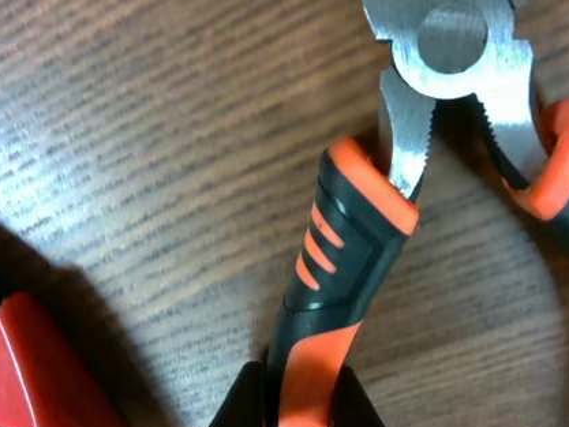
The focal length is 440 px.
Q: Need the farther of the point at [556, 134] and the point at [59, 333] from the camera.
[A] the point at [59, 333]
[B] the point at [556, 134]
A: [A] the point at [59, 333]
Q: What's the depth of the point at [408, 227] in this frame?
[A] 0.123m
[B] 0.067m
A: [B] 0.067m
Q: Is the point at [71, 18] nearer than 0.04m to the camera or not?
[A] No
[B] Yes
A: [A] No
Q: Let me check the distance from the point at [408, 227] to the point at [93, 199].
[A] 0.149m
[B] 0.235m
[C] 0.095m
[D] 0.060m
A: [D] 0.060m
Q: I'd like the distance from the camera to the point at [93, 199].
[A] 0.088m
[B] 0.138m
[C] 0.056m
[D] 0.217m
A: [A] 0.088m
